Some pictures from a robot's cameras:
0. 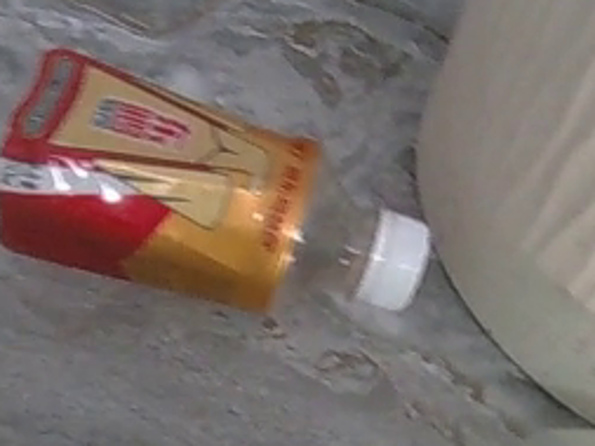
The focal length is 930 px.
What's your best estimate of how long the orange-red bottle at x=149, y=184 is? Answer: 13.0 centimetres
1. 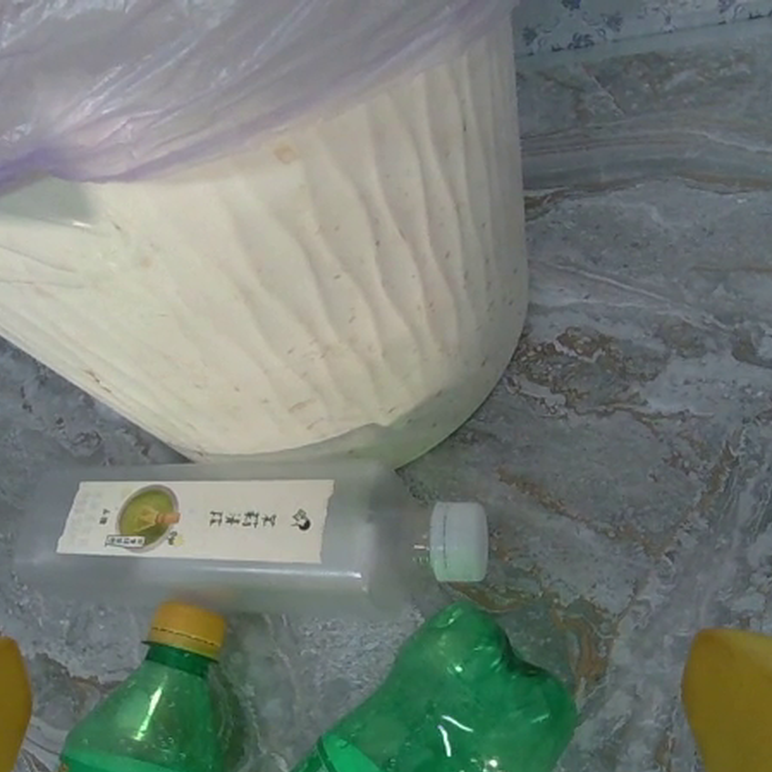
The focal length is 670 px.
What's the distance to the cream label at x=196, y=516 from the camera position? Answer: 27.1 centimetres
